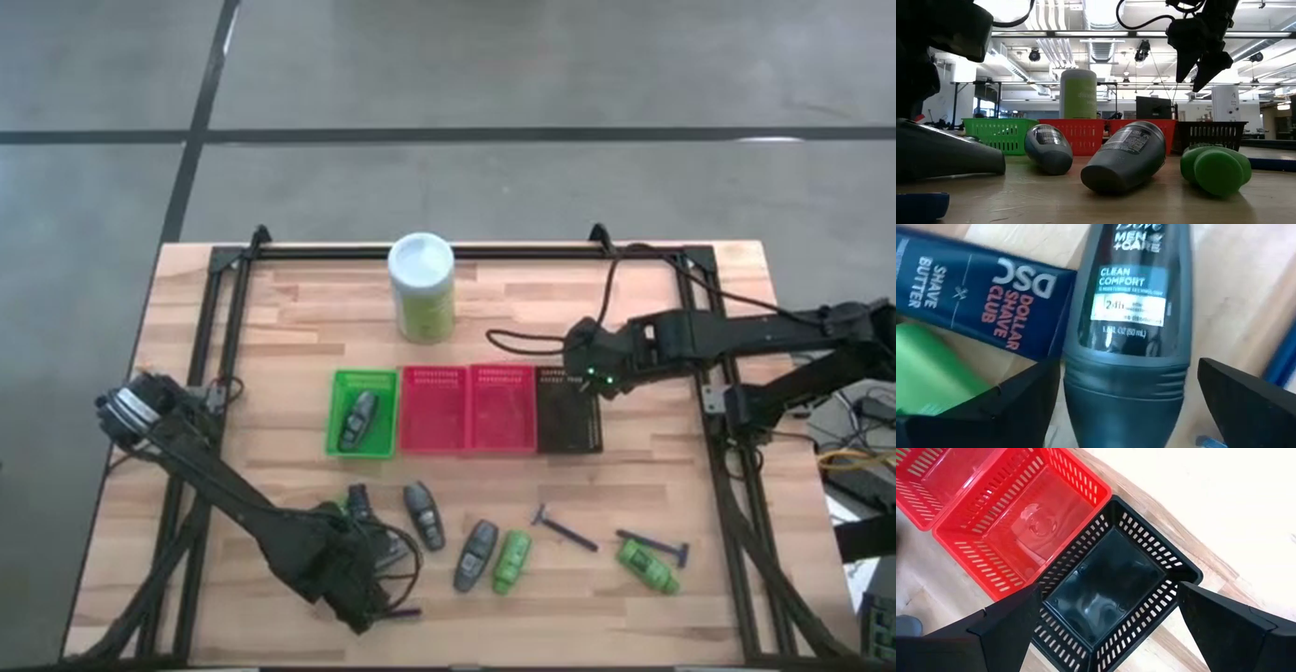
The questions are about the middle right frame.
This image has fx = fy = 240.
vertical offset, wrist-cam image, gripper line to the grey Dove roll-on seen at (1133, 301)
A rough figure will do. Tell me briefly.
Target offset 0.04 metres up.
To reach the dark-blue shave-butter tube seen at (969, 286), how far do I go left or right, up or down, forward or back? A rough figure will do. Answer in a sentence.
Shift 0.06 metres left, 0.04 metres up and 0.01 metres back.
